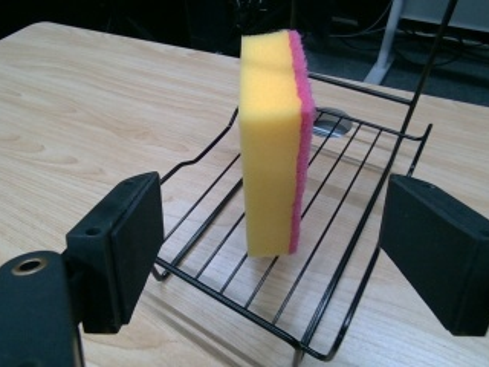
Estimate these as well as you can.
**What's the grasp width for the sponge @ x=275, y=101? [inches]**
About 1.1 in.

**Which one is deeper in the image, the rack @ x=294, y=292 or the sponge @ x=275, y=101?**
The rack.

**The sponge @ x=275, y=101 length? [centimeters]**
About 12.3 cm.

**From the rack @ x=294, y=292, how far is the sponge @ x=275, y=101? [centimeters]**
About 14.5 cm.

